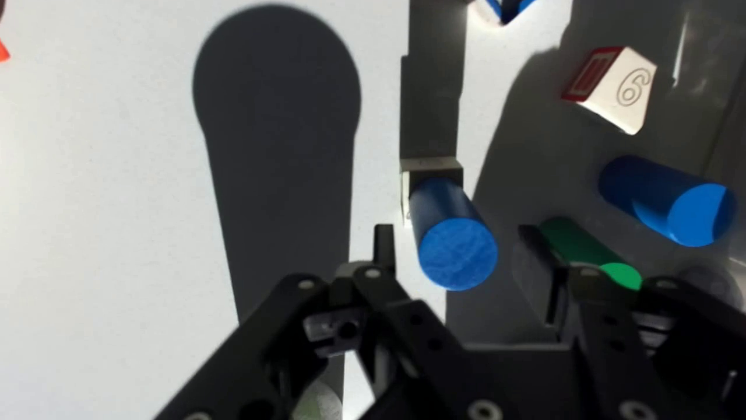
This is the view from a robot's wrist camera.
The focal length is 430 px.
Input: Scanning upward from the bottom edge of the image, which of the green cylinder at <583, 248> or the red-and-white cube at <618, 87> do you hit last?
1) the red-and-white cube 2) the green cylinder
Output: 1)
Input: Sorting the blue cylinder at <458, 251> and the pale cube at <432, 165> by pixel row counted from the top, smallest first, which ends up first in the list: the pale cube at <432, 165> or the blue cylinder at <458, 251>?
1) the blue cylinder 2) the pale cube
Output: 2)
Input: If the blue cylinder at <458, 251> and the red-and-white cube at <618, 87> got mixed up and traded places, where would the blue cylinder at <458, 251> sit relative to the red-and-white cube at <618, 87> afterward, right or left?
1) right 2) left
Output: 1)
Input: Moving the green cylinder at <583, 248> away from the photo's centre by pushing: which side is the pusher on, right or left?
1) right 2) left
Output: 2)
Input: If the red-and-white cube at <618, 87>'s image x-coordinate (increasing rightward) were mistakenly reported using the blue cylinder at <458, 251>'s, would the value be too small or too large?
1) too large 2) too small
Output: 2)
Input: Suppose the green cylinder at <583, 248> gets carried past the pale cube at <432, 165> to its far side. Would it go right or left across the image?
1) left 2) right
Output: 1)
